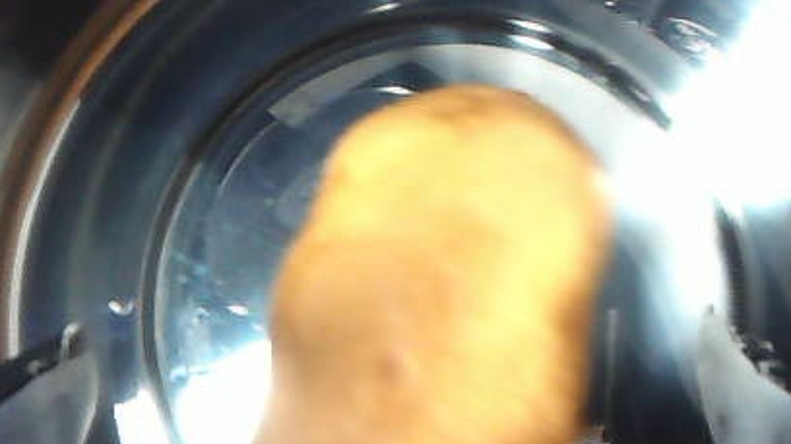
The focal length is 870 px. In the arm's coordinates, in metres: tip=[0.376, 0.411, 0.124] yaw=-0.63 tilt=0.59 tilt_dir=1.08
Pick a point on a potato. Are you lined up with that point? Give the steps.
Potato: pixel (427, 342)
Spot straight below the gripper: (402, 352)
Gap right in the picture ~ 0.004 m
Gap up in the picture ~ 0.002 m
Picture right, in the arm's axes = (cos(yaw), sin(yaw)) = (cos(-0.63), sin(-0.63)) = (0.808, -0.589)
Picture up, in the arm's axes = (-sin(yaw), cos(yaw)) = (0.589, 0.808)
Move = gap right * picture right + gap up * picture up = 0.004 * (0.808, -0.589) + 0.002 * (0.589, 0.808) = (0.004, -0.001) m
New position = tip + move = (0.376, 0.411) + (0.004, -0.001) = (0.380, 0.410) m
Distance to move = sqrt(0.004**2 + (-0.001)**2) = 0.004 m
Lined up (within 0.02 m)? 0.004 < 0.02, so yes
